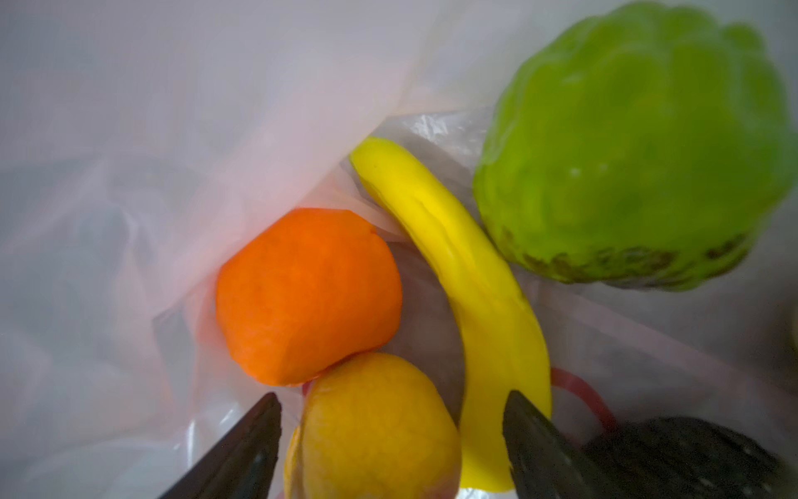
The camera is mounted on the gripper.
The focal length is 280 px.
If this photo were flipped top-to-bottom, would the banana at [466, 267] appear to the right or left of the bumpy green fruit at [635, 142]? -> Left
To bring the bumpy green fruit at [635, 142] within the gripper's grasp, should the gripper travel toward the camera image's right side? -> Yes
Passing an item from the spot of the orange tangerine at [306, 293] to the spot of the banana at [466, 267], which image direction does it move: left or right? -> Right
